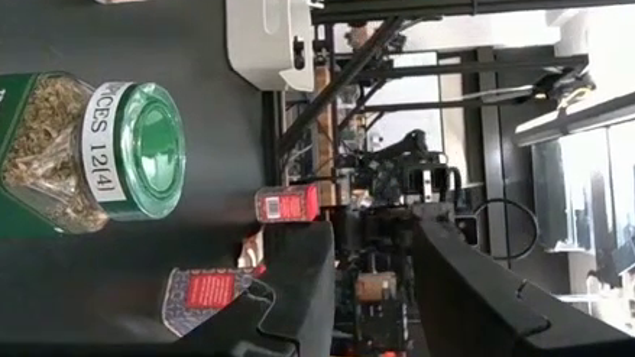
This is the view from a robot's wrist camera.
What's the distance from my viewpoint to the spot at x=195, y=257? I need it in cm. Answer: Around 45.9 cm
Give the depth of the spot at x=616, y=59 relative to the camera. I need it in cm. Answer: Around 331.0 cm
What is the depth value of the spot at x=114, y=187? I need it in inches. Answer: Around 5.5 in
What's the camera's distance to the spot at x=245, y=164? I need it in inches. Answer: Around 25.6 in
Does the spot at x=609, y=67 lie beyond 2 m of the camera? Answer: Yes
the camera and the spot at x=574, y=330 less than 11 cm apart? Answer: Yes
